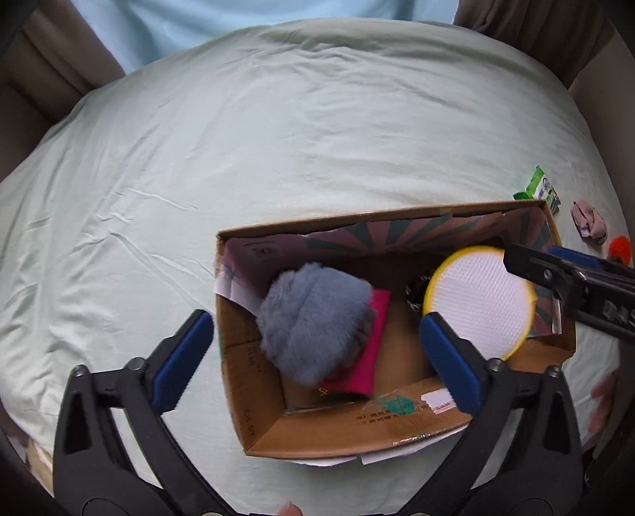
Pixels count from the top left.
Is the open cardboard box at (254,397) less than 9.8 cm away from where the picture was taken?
no
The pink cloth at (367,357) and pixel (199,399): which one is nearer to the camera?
the pink cloth at (367,357)
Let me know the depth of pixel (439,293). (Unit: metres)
0.189 m
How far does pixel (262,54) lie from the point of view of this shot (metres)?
0.367 m
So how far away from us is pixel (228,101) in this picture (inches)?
13.2 in
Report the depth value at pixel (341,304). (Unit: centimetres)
16.0 cm
